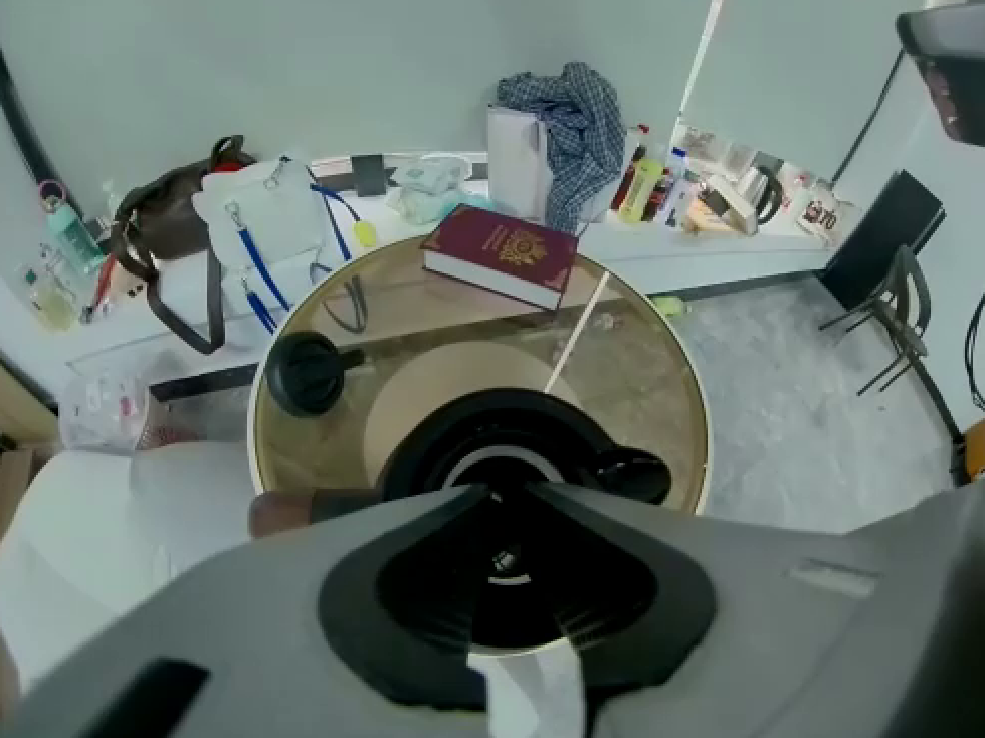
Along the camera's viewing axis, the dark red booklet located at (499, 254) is 0.456 m out.
